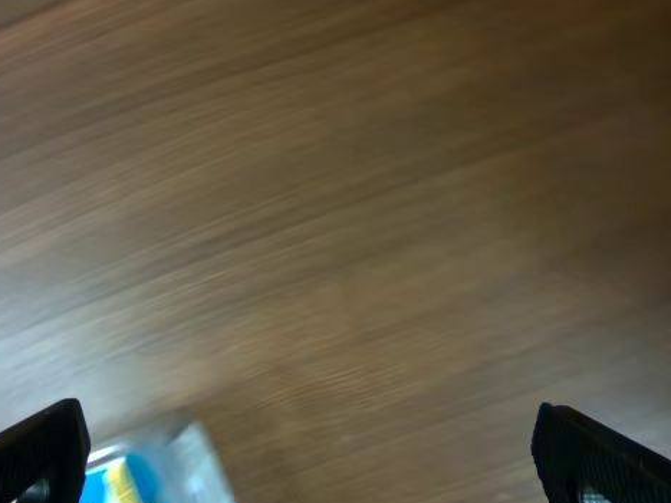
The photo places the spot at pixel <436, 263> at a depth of 14 inches.
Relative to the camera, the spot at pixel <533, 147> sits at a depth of 14 inches.
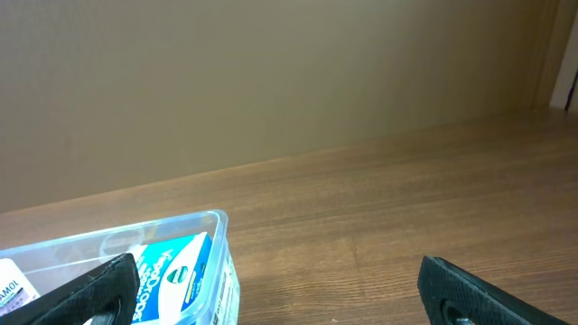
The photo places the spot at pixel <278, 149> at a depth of 24 inches.
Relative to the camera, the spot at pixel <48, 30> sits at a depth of 20 inches.
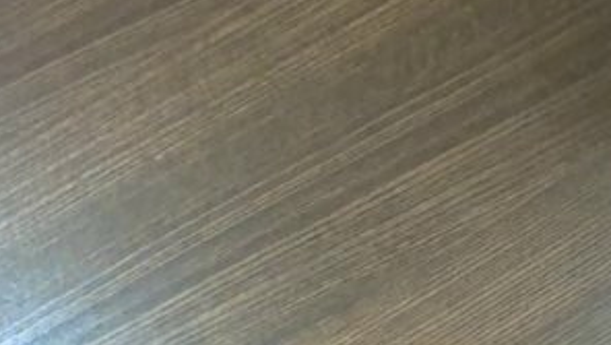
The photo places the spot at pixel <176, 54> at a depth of 13 inches.
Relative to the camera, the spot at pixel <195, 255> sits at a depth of 12 inches.
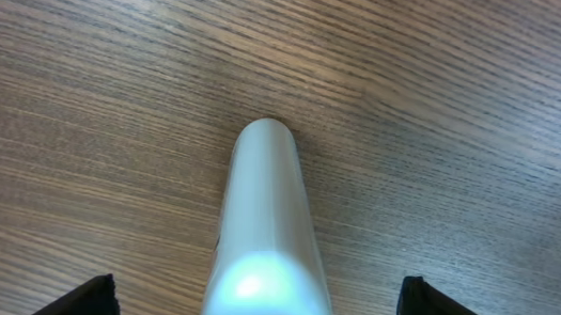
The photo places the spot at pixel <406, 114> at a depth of 6 inches.
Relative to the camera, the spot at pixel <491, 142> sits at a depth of 6 inches.
